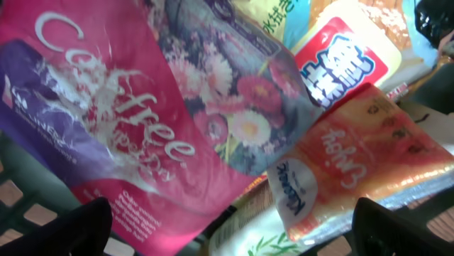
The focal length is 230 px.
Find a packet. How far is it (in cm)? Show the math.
Position in the image: (364, 155)
Edges: (273, 195), (421, 130)
Apparent size = √((421 − 273)² + (195 − 130)²) = 162 px
True size ≈ 7.3 cm
Depth = focal length × true size / apparent size = 230 × 7.3 / 162 = 10.4 cm
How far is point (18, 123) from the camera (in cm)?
10.7
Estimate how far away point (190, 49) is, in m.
0.077
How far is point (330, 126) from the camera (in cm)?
12.1
